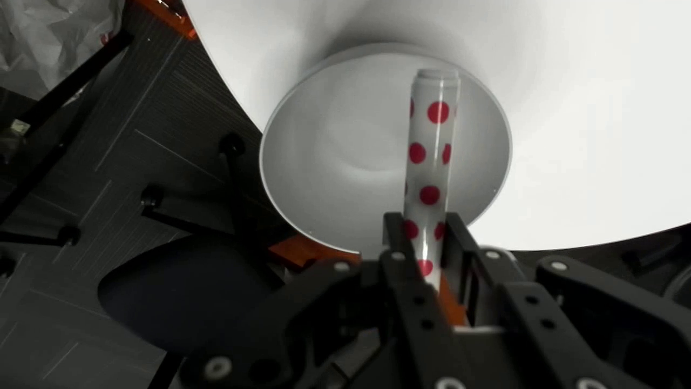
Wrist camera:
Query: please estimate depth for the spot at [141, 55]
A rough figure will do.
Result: approx. 1.03 m
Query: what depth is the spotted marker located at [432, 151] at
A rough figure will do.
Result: approx. 0.15 m
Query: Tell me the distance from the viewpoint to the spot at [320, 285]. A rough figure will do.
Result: approx. 0.11 m
